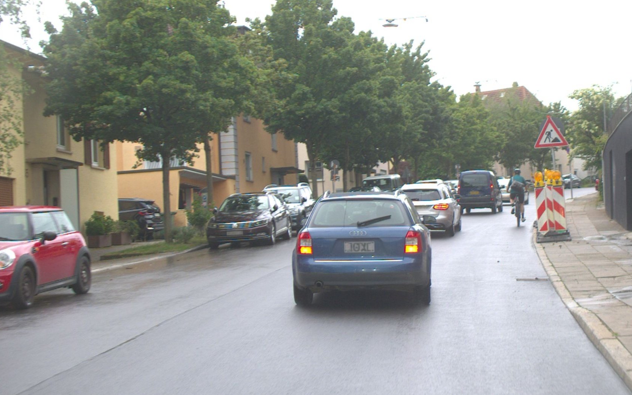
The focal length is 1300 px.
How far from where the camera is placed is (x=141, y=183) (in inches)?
2026

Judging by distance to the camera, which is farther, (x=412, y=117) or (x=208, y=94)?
(x=412, y=117)

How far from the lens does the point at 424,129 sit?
71.4 m

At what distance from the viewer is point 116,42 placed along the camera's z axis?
116 ft

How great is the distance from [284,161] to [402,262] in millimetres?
50185

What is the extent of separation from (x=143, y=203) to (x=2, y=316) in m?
30.8

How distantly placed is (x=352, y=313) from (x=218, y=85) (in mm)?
24227

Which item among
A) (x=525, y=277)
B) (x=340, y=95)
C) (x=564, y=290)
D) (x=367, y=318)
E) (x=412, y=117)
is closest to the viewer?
(x=367, y=318)

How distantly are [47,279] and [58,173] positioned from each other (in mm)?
21920

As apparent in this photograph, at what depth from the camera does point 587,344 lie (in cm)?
1173

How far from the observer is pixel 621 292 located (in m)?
16.6

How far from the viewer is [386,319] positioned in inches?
566

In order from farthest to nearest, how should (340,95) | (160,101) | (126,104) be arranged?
(340,95) → (160,101) → (126,104)

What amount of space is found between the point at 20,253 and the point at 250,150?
41.6 meters

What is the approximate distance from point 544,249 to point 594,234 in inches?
200

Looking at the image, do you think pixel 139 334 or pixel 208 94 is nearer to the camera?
pixel 139 334

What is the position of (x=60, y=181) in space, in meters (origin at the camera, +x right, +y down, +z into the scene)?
(-7.79, -0.48, 39.49)

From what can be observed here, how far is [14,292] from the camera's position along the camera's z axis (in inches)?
676

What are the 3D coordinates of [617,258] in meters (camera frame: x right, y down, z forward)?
(5.13, 1.03, 22.12)

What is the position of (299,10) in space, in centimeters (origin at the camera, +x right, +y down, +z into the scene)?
(-72, -813, 5682)

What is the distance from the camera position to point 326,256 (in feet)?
49.9

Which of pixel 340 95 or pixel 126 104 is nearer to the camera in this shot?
pixel 126 104

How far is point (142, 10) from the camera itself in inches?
1394
